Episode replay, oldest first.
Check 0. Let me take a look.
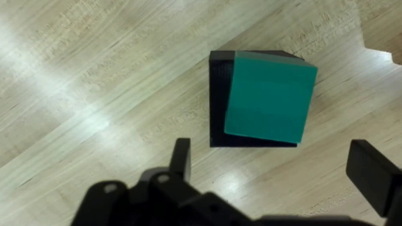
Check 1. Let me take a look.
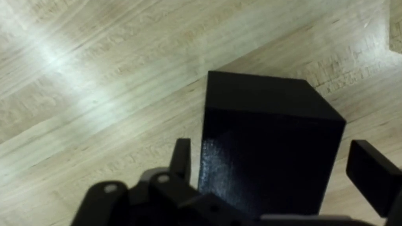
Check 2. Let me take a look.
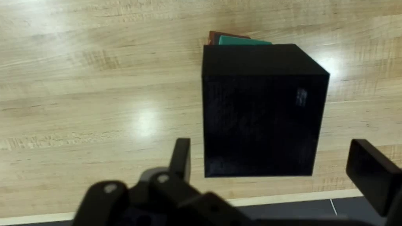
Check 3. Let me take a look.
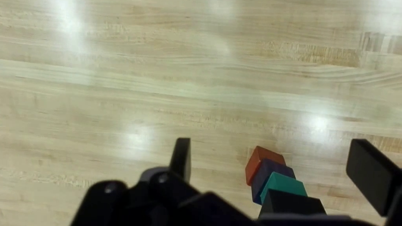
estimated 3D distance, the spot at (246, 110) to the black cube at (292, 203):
18 cm
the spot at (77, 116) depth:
51 cm
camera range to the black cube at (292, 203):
33 cm
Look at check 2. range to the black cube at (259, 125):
15 cm
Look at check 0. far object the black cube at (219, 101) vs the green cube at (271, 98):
The black cube
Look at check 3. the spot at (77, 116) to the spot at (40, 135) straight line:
9 cm
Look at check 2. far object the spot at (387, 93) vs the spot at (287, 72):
The spot at (387, 93)
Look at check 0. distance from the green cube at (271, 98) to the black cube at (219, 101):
5 cm
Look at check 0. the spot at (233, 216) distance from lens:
9 cm
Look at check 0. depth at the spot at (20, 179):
32 cm
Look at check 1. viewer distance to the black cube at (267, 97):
15 cm
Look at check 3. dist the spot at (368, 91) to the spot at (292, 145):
14 cm
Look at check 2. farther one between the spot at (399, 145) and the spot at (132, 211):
The spot at (399, 145)
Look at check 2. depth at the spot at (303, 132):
15 cm
